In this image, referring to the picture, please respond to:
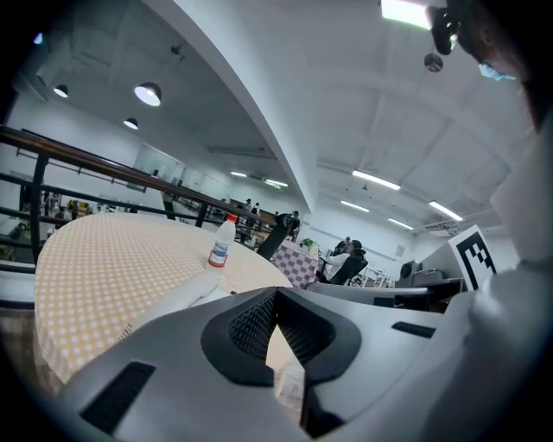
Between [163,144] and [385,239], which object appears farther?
[385,239]

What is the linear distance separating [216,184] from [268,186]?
2.71 m

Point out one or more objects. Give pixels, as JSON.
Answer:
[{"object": "handset", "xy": [176, 297]}]

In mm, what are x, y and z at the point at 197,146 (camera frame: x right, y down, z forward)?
(-3610, -3522, 4998)

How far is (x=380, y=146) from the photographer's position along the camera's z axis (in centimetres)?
241.7

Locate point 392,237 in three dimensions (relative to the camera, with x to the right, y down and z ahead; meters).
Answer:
(5.437, 0.732, 4.815)

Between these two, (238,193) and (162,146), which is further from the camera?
(238,193)

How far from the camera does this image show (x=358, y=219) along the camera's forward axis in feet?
17.89

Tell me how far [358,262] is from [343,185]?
13.631 ft

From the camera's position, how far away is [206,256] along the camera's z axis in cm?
52.1

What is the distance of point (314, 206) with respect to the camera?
611.6 cm

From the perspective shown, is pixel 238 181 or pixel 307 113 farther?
pixel 238 181

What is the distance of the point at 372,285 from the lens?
3721 millimetres

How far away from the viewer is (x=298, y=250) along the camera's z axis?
5.562ft

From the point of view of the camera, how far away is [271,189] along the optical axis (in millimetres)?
6432

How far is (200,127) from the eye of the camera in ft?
13.09

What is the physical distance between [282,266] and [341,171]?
12.292 feet

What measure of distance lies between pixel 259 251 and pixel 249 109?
170.0 cm
